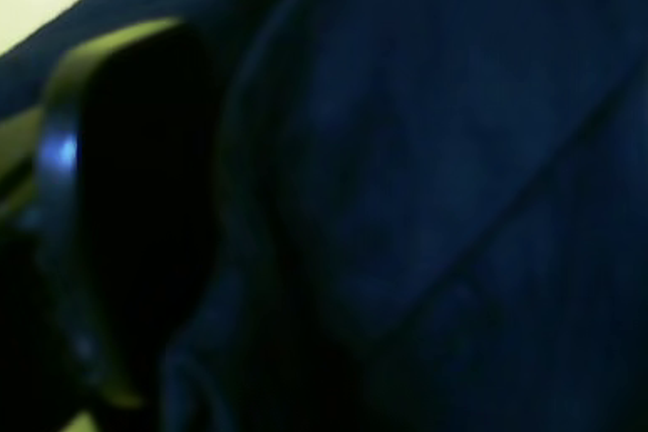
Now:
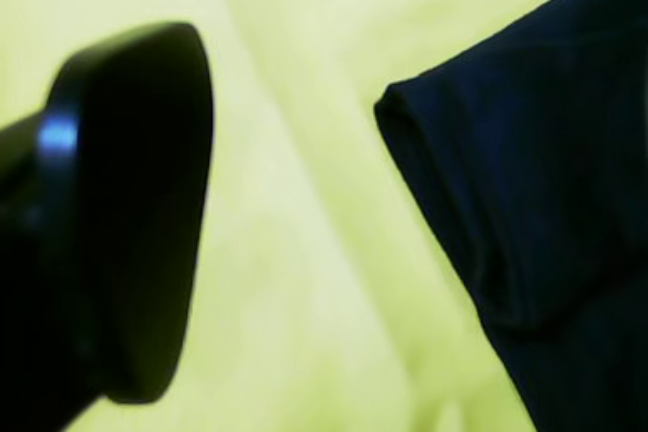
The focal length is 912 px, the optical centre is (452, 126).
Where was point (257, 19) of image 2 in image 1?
out of view
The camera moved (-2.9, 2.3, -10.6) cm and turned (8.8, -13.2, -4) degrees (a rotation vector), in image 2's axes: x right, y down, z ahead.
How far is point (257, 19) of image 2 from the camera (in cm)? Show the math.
Same point in image 1: out of view, so can't triangulate
Estimated depth ~ 26.2 cm
